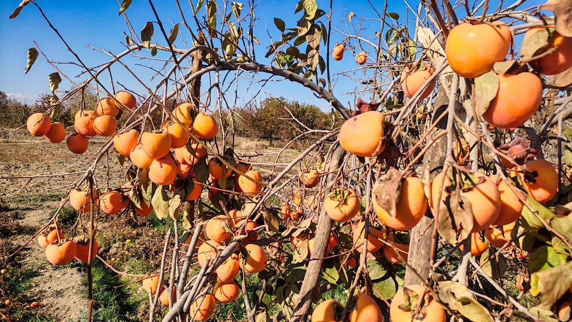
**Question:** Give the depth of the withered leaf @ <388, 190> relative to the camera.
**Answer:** 15.5 in

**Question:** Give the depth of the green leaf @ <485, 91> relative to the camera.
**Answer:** 15.1 in

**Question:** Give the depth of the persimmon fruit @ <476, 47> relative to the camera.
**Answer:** 14.9 in

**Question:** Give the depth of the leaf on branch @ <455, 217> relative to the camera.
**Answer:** 15.0 in

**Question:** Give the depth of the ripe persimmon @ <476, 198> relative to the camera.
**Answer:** 15.2 in

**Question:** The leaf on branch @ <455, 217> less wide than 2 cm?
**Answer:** No

